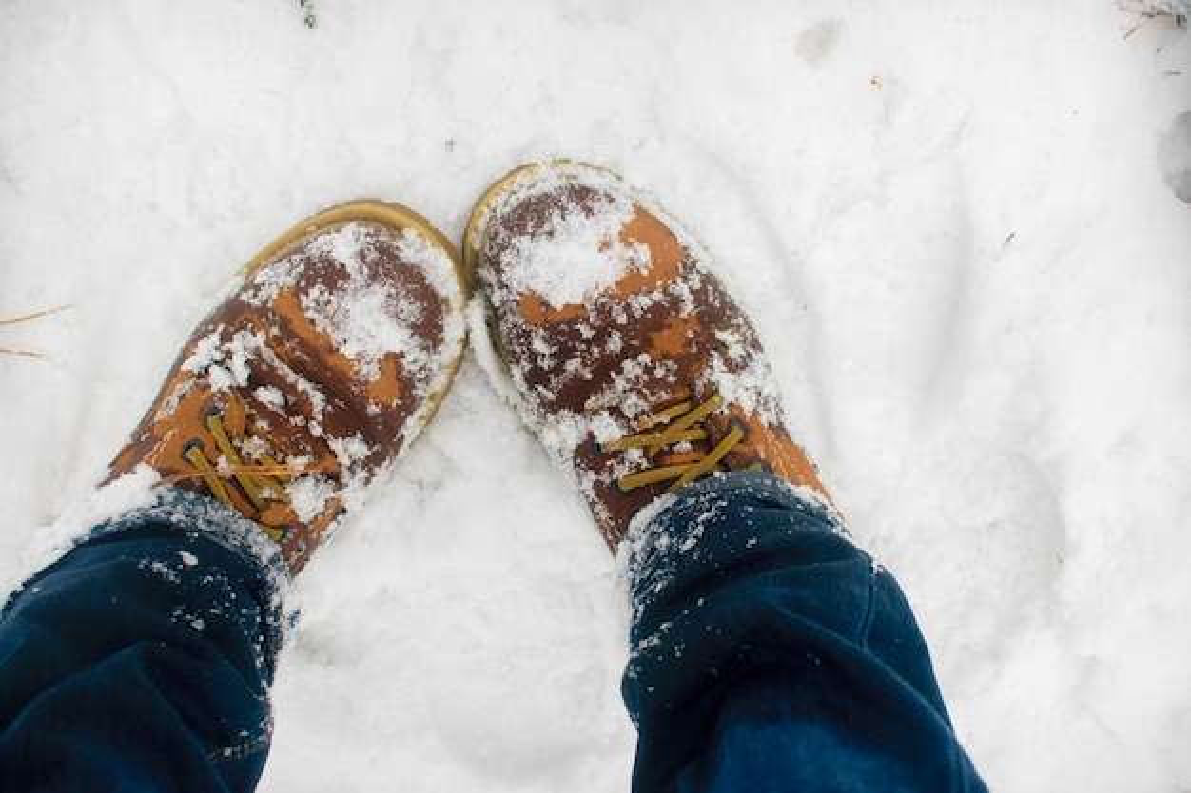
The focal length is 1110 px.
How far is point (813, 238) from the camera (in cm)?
56.8
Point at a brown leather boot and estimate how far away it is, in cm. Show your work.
Position in the image: (621, 341)
Opposite edges: (503, 181), (822, 493)
Size in pixels = √((822 - 503)² + (493 - 181)²) = 446 px
Actual size ≈ 22.1 cm
Depth = focal length × actual size / size in pixels = 1110 × 22.1 / 446 = 55.0 cm
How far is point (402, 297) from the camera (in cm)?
54.1
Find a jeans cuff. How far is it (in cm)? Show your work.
Position in the image: (716, 531)
Opposite edges: (621, 567), (819, 493)
Size in pixels = √((819 - 621)² + (567 - 493)²) = 211 px
Actual size ≈ 9.1 cm
Depth = focal length × actual size / size in pixels = 1110 × 9.1 / 211 = 47.9 cm
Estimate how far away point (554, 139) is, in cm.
55.9
